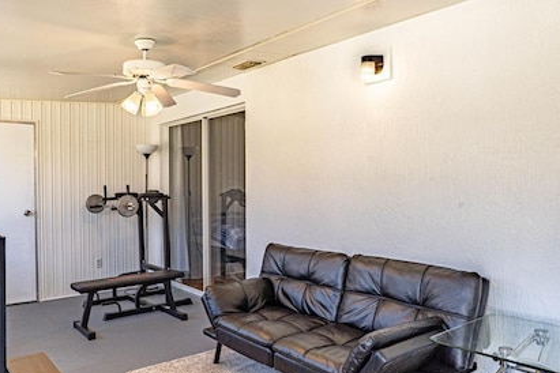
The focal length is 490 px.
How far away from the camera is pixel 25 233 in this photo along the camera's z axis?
5843 mm

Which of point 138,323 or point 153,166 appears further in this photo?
point 153,166

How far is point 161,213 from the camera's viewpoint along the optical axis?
239 inches

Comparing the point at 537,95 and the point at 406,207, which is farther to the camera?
the point at 406,207

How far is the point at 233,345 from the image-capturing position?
324 cm

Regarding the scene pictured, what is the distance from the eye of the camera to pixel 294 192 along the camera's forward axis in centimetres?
430

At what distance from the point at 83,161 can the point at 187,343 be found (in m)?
3.21

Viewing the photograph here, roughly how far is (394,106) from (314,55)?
962mm

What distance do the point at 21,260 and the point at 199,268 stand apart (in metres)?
2.13

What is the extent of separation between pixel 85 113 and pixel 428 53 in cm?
457

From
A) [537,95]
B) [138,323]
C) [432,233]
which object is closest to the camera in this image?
[537,95]

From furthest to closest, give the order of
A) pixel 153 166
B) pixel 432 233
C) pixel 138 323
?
pixel 153 166 → pixel 138 323 → pixel 432 233

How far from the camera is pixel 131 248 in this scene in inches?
261

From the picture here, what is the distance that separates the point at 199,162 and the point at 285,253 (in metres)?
2.33

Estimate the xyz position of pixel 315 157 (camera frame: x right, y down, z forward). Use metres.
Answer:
(0.29, -0.24, 4.09)

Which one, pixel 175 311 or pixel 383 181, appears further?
pixel 175 311

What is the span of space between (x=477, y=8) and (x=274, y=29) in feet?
4.32

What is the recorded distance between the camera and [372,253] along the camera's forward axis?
362 cm

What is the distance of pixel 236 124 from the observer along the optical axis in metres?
5.20

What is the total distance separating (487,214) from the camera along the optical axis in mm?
2954

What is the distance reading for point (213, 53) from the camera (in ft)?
13.5

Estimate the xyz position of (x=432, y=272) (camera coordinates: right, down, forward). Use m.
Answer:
(0.92, 0.52, 3.00)

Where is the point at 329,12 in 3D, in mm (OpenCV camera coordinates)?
(311, -1107, 3158)
